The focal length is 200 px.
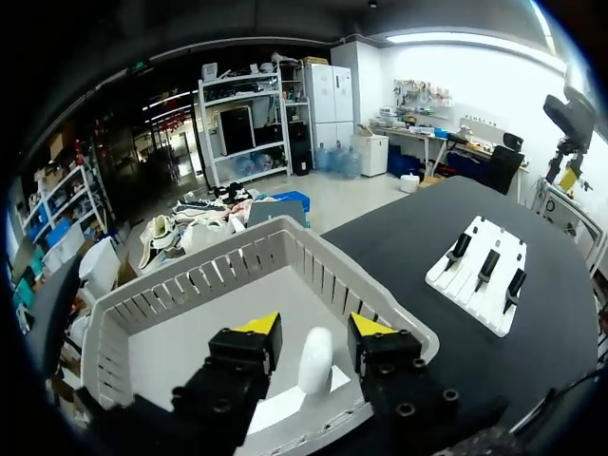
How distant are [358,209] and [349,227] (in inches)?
68.08

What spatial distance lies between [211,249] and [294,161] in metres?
3.097

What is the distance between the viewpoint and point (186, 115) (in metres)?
2.554

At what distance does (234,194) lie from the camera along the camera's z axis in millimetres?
1073

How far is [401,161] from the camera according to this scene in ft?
8.810

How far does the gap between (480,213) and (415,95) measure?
3.447 m

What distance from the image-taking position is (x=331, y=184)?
8.751 ft

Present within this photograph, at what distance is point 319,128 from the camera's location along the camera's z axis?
291.3 centimetres

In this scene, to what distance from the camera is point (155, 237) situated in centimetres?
59.6

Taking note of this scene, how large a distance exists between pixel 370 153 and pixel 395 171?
547 millimetres

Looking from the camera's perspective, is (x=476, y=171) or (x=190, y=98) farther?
(x=190, y=98)

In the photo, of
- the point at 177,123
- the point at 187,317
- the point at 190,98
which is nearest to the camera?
the point at 187,317

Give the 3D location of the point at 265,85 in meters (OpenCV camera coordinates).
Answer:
(-0.802, -2.357, 2.315)

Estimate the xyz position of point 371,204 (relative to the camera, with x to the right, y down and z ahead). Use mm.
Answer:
(593, -382, 2136)

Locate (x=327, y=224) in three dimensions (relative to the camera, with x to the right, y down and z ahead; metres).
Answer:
(0.084, -0.135, 1.841)

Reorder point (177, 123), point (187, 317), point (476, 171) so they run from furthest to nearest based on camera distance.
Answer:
1. point (177, 123)
2. point (476, 171)
3. point (187, 317)

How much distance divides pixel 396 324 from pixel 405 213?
0.327 metres

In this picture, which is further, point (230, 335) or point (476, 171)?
point (476, 171)

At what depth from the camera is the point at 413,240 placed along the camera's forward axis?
0.336 m

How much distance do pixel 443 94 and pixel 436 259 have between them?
11.277 feet

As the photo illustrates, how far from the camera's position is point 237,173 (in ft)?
9.220

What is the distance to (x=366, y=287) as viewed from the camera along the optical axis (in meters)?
0.168

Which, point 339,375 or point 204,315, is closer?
point 339,375
